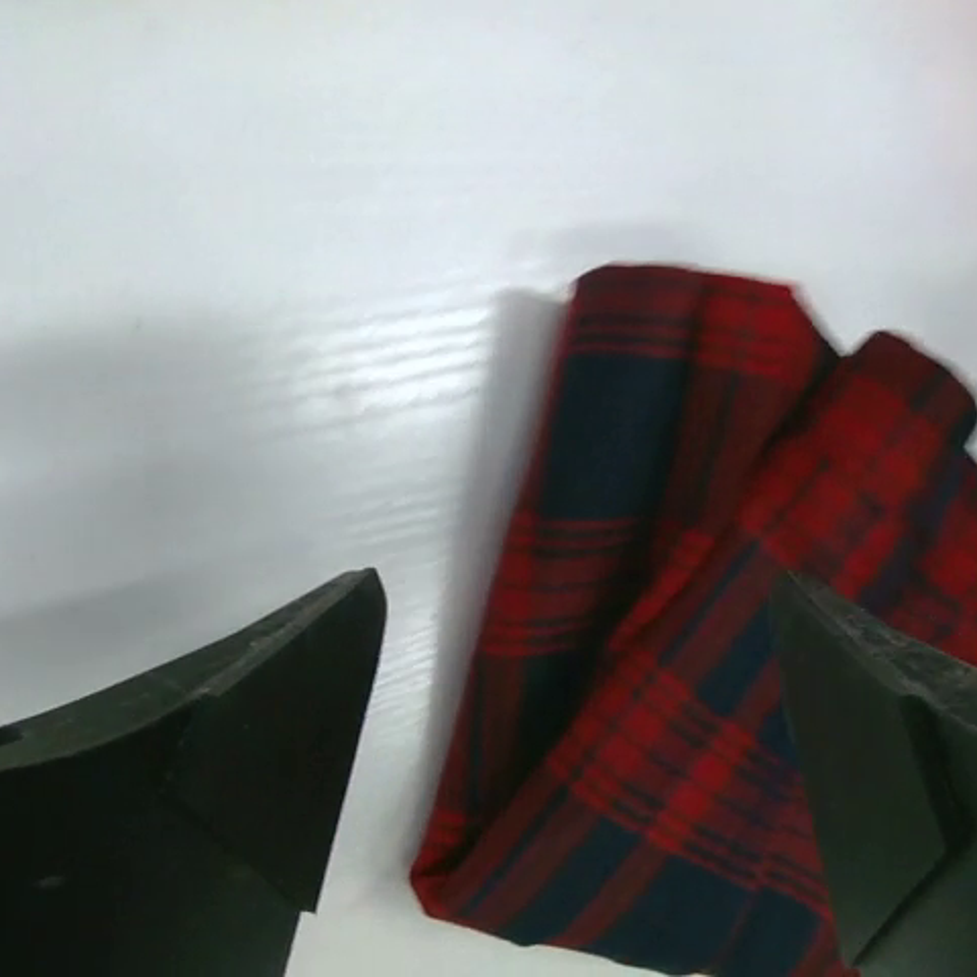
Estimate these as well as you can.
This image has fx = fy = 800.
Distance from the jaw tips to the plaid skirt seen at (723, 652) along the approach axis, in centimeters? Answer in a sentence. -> To be level with the plaid skirt seen at (723, 652), the gripper must still advance 2.3 centimeters.
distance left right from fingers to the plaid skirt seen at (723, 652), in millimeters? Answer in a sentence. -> The lateral offset of the plaid skirt seen at (723, 652) from the gripper fingertips is 38 millimeters right.
